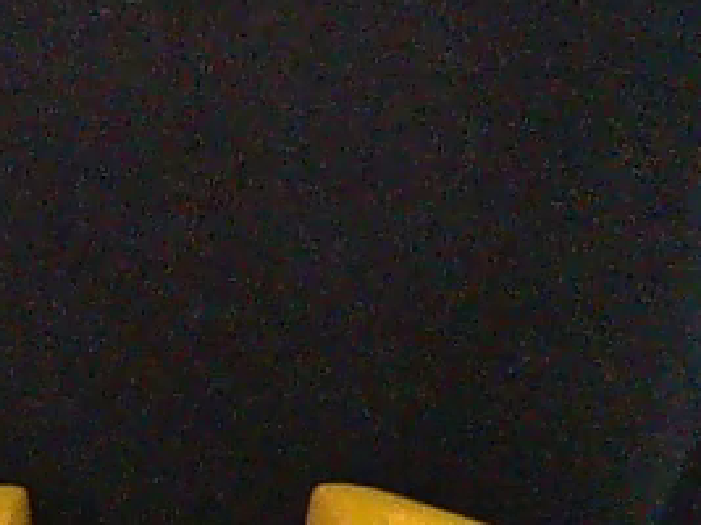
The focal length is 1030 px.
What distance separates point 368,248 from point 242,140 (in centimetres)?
1.9

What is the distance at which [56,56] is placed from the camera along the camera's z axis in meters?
0.103

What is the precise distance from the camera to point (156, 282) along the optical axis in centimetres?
11.4

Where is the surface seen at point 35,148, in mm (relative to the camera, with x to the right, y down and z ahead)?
(-34, -12, 107)

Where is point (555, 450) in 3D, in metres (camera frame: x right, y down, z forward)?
(0.024, 0.022, 0.131)

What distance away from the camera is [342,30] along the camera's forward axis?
109 mm

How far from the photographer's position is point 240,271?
116 millimetres

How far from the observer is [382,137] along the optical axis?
0.376ft

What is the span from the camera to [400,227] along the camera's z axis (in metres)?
0.118

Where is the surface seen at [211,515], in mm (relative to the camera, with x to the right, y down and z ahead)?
(-16, 28, 117)

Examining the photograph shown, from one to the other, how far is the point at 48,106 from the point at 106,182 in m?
0.011

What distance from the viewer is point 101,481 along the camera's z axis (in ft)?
0.377

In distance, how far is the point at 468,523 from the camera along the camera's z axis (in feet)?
0.285

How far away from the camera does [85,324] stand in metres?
0.113
